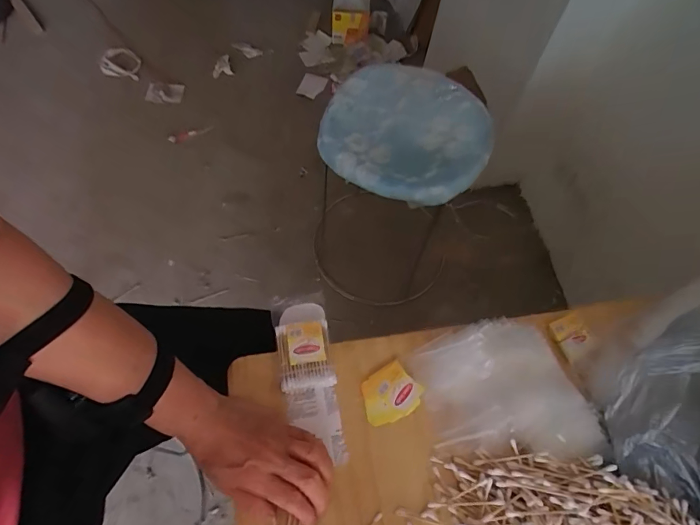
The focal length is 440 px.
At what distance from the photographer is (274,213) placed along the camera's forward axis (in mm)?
1144

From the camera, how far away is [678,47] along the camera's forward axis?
787 millimetres

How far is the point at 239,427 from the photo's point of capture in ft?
1.348

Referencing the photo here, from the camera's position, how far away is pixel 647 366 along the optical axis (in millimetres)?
393

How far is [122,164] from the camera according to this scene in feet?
3.852

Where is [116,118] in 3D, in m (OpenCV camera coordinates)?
(-0.659, -0.406, 1.237)

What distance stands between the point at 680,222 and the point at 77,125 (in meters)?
1.608

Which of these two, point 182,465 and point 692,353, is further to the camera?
point 182,465

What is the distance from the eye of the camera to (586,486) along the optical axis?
0.396m

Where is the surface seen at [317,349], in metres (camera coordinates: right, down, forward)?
(-0.035, 0.093, 0.472)

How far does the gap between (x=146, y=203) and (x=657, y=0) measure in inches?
44.50

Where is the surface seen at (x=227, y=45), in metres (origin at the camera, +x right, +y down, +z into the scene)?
(-0.390, -0.690, 1.397)

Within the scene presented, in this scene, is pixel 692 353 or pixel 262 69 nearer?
pixel 692 353

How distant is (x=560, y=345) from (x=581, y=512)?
173 mm

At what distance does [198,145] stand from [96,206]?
0.992 feet

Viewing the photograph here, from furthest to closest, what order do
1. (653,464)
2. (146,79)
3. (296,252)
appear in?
(146,79) → (296,252) → (653,464)

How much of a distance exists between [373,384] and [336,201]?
2.342 feet

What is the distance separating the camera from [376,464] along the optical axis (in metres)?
0.434

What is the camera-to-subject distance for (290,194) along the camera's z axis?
115.9 centimetres

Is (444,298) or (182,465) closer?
(182,465)

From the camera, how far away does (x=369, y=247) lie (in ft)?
3.705

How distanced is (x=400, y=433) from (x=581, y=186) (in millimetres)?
903

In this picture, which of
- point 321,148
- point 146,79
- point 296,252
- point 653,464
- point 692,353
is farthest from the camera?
point 146,79
